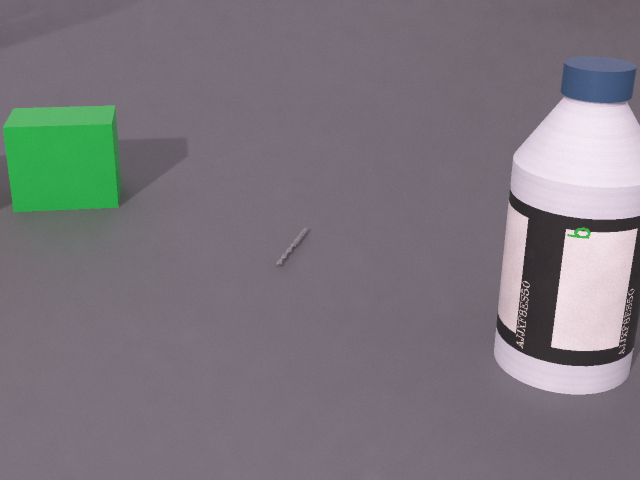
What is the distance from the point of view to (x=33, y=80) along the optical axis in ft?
3.121

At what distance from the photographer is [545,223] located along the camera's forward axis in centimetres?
39.7

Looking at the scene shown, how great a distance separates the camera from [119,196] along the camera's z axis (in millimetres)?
642

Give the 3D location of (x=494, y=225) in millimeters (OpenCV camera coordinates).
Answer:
(115, -10, 606)

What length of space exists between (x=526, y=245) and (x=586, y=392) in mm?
75

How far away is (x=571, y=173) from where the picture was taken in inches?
15.19

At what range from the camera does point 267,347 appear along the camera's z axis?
1.502 ft

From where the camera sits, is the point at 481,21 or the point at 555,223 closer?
the point at 555,223

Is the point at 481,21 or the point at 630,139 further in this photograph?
the point at 481,21

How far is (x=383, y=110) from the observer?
86.1 cm

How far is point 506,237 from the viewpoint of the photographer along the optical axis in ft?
1.400

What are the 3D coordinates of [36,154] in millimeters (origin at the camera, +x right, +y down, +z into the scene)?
(-186, -56, 605)

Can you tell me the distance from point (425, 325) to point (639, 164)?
0.144m

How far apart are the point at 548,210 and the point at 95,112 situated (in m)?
0.352

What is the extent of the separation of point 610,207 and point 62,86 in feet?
2.228

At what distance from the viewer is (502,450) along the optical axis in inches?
15.06

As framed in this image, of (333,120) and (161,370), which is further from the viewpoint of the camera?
(333,120)
